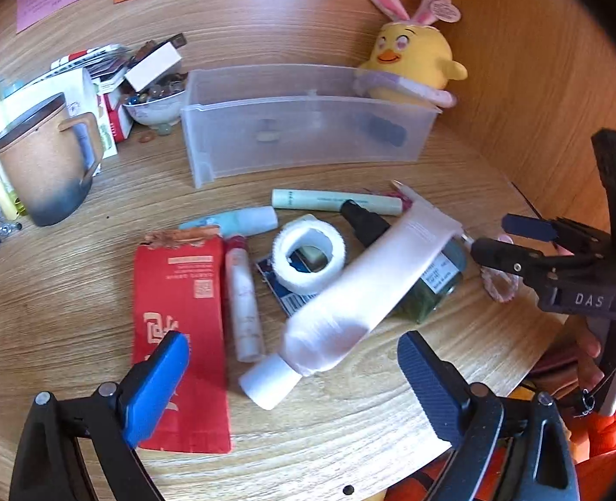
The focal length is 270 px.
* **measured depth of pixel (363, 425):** 11.5 cm.
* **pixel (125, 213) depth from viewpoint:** 19.5 cm.
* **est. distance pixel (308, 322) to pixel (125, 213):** 19.1 cm.
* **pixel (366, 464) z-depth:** 10.1 cm.
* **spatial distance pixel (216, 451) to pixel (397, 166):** 30.6 cm.
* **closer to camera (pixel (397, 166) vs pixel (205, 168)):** Pixel (205, 168).
